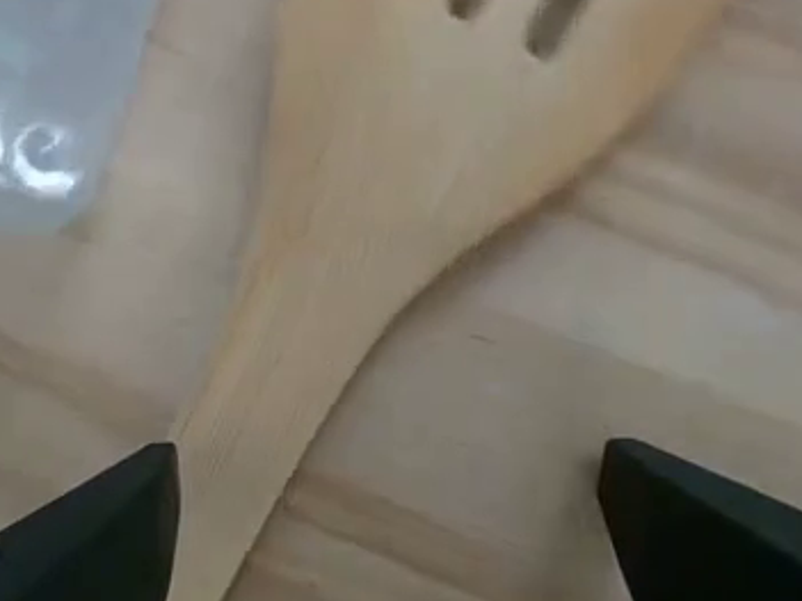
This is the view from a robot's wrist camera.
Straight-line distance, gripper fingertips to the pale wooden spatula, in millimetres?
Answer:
That's about 62 mm.
